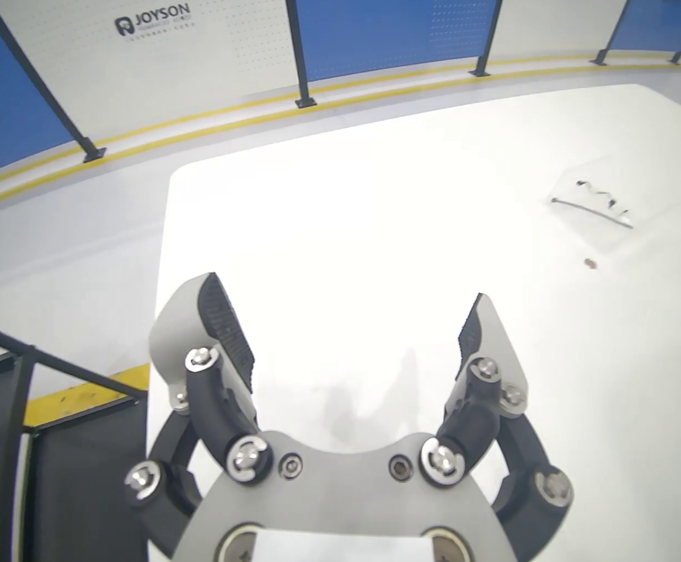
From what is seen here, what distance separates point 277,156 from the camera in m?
0.378

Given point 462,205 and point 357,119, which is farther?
point 357,119

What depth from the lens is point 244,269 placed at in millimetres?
270

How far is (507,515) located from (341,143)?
0.424 metres

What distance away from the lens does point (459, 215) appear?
11.76 inches

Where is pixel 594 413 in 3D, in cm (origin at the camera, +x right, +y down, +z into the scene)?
(18.8, 9.9, 17.9)

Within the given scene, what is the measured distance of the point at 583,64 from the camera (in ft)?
7.557

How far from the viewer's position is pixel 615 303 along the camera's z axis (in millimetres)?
226

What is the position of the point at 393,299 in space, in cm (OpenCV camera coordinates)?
(5.0, 1.7, 24.3)

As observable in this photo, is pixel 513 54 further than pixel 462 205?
Yes

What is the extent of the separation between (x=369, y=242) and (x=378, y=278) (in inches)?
1.84

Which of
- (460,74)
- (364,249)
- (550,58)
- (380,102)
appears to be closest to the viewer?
(364,249)

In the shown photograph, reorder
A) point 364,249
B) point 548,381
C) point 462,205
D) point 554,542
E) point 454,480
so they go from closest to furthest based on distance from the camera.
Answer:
point 454,480 < point 554,542 < point 548,381 < point 364,249 < point 462,205

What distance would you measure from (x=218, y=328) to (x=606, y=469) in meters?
0.261

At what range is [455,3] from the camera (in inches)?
58.76

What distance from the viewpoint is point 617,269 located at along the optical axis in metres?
0.244

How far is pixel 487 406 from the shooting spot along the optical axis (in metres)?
0.075

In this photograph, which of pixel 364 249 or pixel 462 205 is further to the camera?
pixel 462 205

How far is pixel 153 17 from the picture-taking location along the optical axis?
1.068 metres

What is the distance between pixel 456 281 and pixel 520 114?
378mm

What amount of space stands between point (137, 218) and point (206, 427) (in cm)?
158.2

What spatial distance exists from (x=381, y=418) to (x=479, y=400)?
0.427ft

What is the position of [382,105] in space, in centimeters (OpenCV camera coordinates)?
(28.7, -119.9, 176.5)
